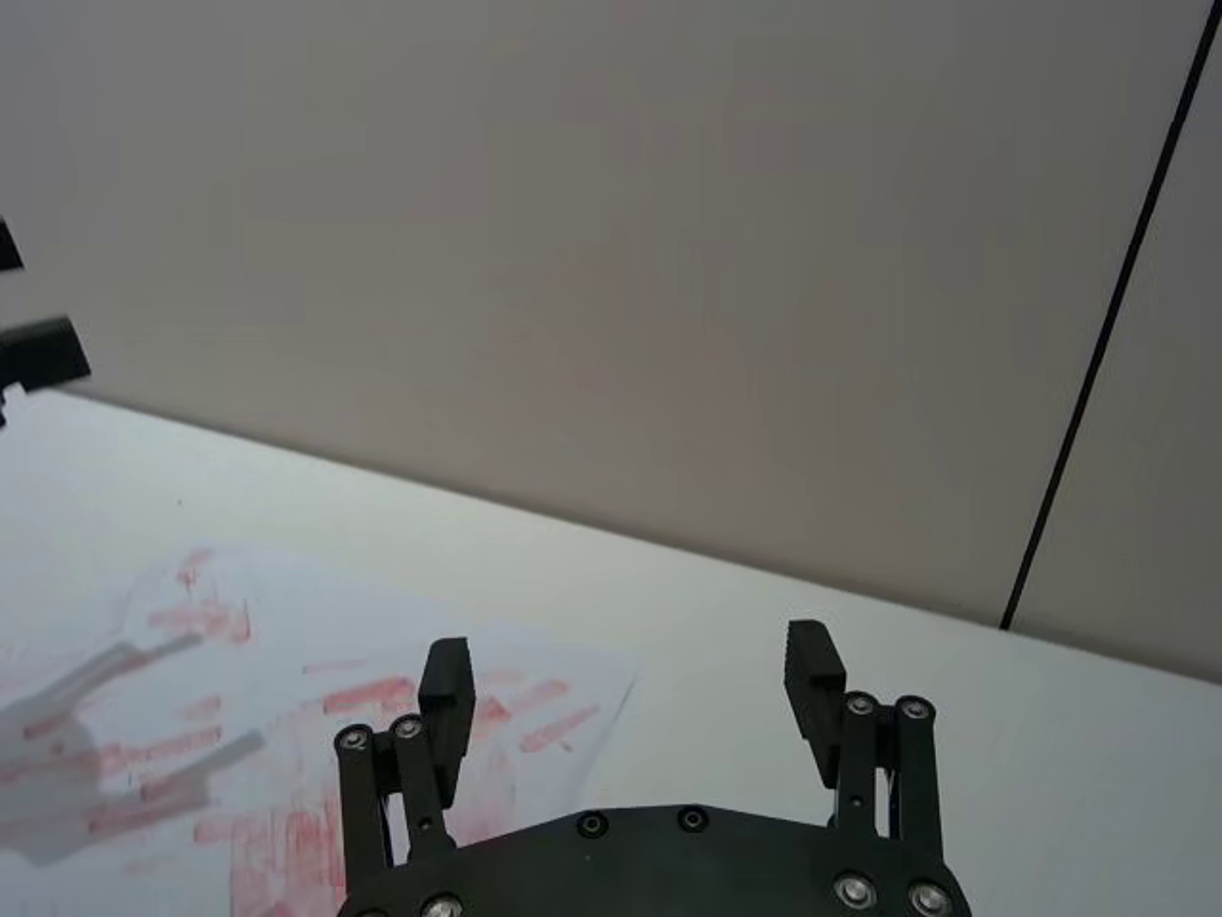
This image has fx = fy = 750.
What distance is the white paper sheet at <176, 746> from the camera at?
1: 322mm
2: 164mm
1

